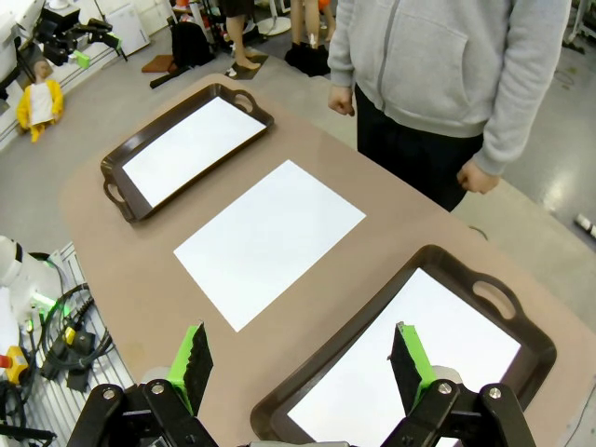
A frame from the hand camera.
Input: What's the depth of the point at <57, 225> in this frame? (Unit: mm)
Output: 2005 millimetres.
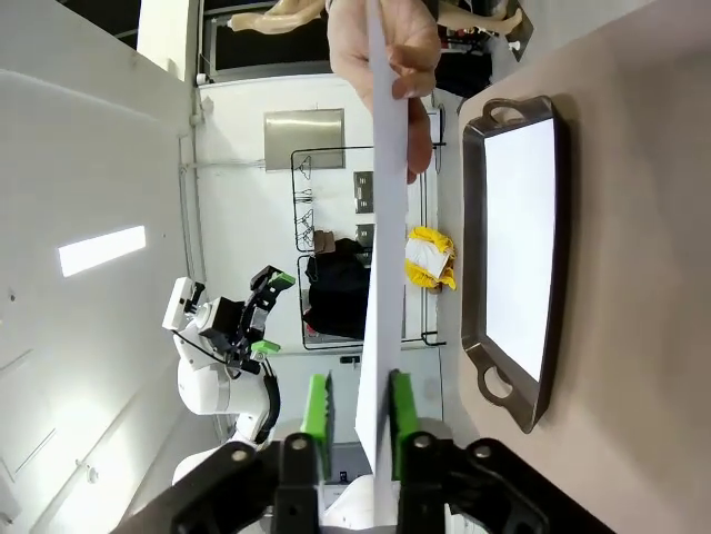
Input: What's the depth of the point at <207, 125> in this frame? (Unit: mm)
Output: 4037 millimetres.
